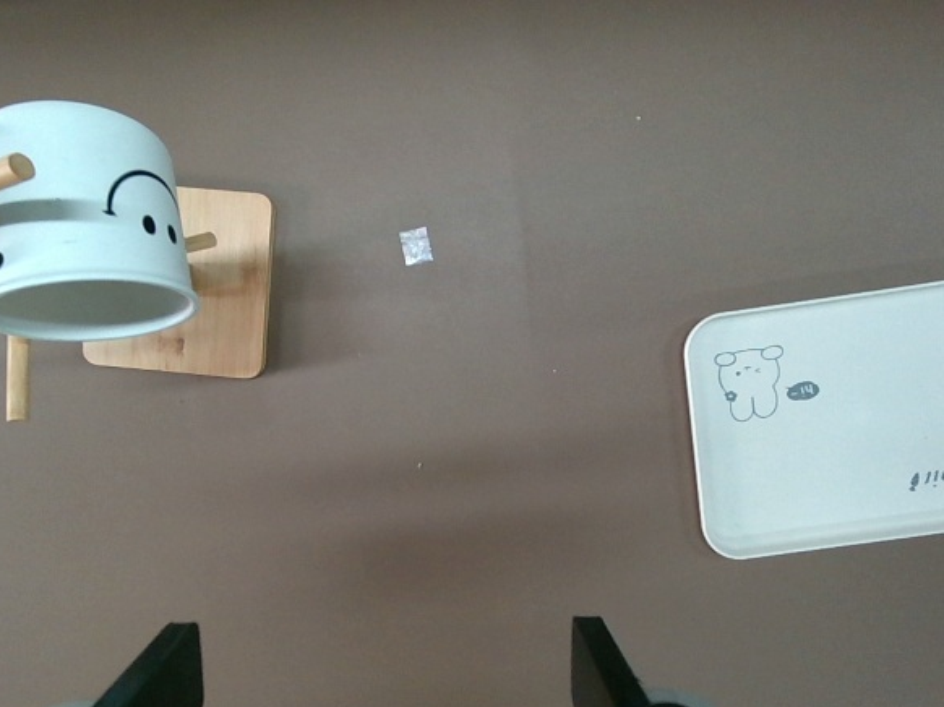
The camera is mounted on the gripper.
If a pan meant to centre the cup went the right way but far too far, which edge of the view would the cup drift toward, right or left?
right
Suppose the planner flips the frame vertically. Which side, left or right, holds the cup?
left
